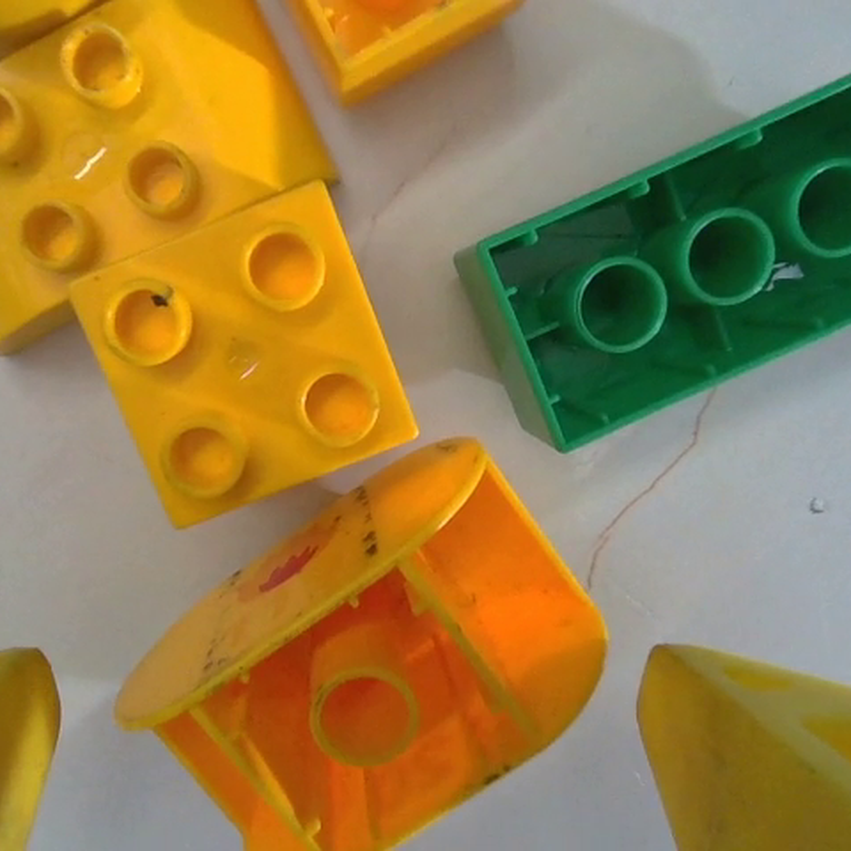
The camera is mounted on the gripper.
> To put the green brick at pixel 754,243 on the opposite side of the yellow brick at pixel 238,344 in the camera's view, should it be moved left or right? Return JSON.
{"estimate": "left"}
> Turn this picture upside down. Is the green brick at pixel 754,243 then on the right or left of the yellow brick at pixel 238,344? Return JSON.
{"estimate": "left"}
